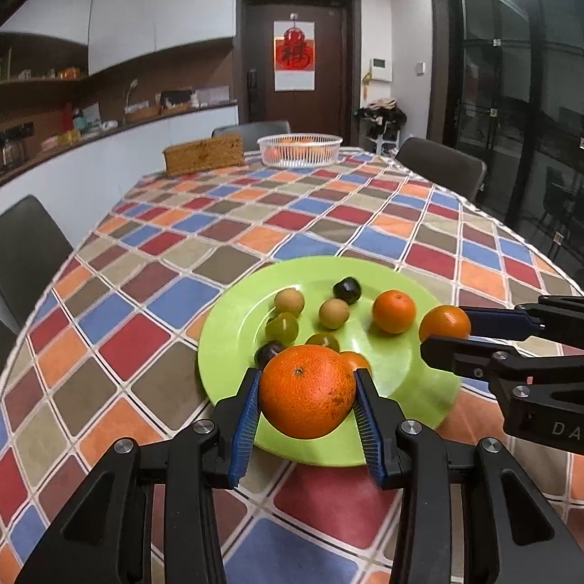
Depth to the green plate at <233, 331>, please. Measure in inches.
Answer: 9.1 in
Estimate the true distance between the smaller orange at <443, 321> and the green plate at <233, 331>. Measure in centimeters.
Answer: 16.6 cm
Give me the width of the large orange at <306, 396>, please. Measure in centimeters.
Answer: 3.8 cm
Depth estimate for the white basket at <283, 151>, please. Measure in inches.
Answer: 28.5 in
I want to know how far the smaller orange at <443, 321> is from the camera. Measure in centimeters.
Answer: 14.1 cm
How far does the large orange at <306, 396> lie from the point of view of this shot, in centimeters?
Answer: 9.6 cm
